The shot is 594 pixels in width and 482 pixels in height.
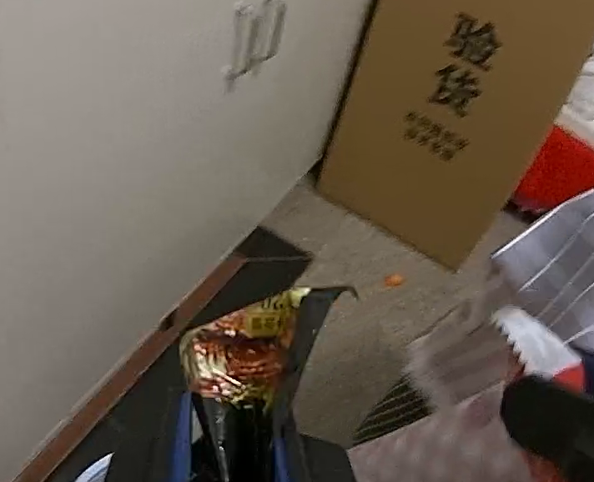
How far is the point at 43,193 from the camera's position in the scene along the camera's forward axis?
1.411 feet

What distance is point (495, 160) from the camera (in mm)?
1092

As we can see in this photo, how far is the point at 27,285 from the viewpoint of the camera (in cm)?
47.1

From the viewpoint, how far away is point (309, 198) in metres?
1.355

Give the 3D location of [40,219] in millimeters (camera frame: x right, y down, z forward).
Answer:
(-242, -23, 444)

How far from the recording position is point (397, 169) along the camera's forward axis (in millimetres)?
1220

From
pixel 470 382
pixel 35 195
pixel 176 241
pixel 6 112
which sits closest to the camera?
pixel 6 112

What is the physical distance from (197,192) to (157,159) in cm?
16.4

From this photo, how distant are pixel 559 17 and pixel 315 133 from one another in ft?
2.027

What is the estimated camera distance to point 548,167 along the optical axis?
1360mm

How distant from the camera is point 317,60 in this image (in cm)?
92.4

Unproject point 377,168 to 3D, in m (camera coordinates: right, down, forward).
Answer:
(0.199, -0.177, 1.243)

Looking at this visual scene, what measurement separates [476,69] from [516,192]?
0.596 m

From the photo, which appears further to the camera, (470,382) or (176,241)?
(176,241)

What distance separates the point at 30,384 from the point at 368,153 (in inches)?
36.45

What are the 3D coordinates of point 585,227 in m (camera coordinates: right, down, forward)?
(0.204, -0.012, 0.321)

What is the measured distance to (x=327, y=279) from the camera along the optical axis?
1.172m

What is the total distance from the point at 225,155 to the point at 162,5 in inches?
13.67

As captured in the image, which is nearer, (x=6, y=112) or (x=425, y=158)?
(x=6, y=112)

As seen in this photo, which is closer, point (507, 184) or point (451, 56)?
point (451, 56)

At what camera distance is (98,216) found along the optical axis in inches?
21.22

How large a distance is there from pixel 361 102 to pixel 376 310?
18.80 inches

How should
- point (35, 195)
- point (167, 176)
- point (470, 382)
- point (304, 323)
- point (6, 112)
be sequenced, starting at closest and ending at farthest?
point (304, 323) < point (6, 112) < point (35, 195) < point (470, 382) < point (167, 176)
